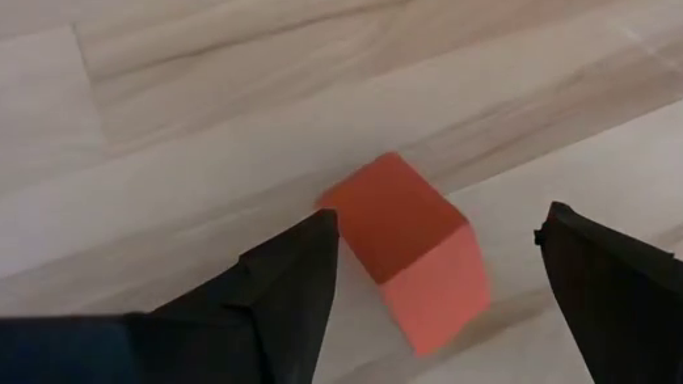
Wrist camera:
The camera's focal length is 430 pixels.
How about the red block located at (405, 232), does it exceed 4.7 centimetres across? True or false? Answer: False
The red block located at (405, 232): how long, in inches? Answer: 2.1 inches
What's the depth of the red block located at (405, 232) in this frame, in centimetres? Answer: 11.2 centimetres
